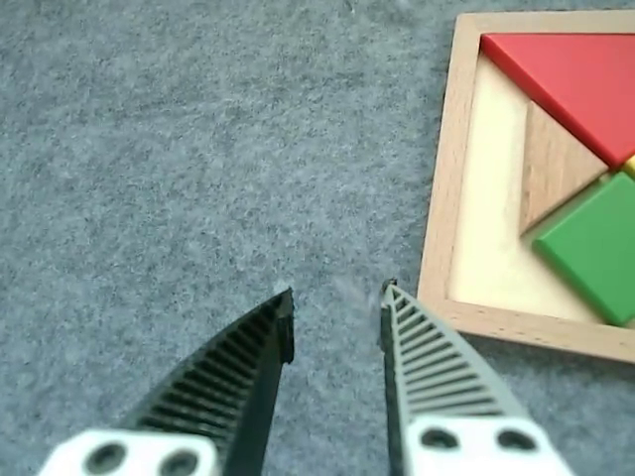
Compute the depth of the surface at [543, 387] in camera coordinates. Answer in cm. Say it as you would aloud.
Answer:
Fourteen centimetres
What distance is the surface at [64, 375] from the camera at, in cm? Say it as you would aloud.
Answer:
Nineteen centimetres
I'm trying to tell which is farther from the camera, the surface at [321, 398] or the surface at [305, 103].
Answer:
The surface at [305, 103]
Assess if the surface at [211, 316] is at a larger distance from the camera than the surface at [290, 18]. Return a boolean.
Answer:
False
